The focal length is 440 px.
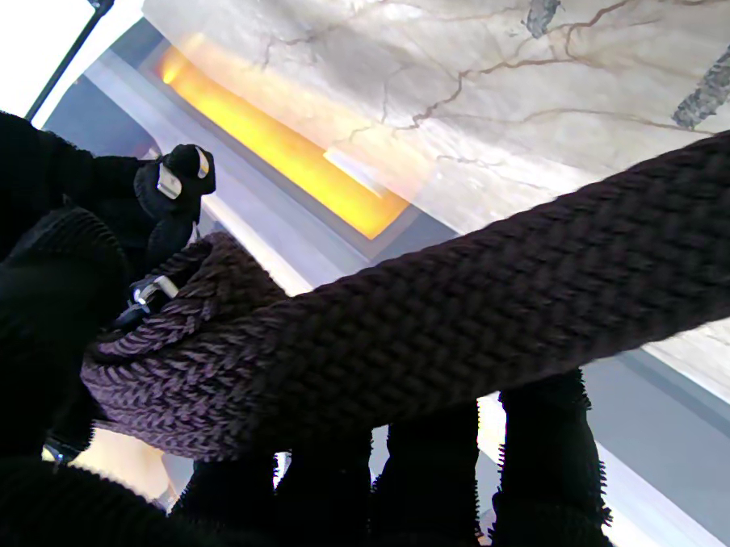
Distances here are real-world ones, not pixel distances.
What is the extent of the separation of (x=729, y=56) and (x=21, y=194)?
233mm

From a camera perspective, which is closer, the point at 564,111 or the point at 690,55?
the point at 690,55

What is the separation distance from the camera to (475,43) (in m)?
0.188

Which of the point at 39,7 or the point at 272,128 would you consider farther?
the point at 39,7

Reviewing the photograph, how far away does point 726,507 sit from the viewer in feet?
1.102

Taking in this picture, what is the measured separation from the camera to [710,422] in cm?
36.3

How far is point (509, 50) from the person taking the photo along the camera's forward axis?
178 mm

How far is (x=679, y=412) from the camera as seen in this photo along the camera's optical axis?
0.371m

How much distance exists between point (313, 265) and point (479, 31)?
0.384 meters

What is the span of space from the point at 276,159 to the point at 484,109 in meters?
0.462

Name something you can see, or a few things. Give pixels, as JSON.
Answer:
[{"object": "strap", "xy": [498, 293]}]

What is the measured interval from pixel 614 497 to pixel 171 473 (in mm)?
427

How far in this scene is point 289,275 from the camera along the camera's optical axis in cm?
54.1

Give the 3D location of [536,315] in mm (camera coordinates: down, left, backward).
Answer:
(7, -29, -80)

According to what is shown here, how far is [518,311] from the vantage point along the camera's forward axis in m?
0.080

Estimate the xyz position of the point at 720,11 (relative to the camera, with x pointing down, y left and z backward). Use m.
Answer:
(-0.062, -0.084, -0.114)

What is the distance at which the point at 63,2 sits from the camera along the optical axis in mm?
770

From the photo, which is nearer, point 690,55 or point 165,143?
point 690,55
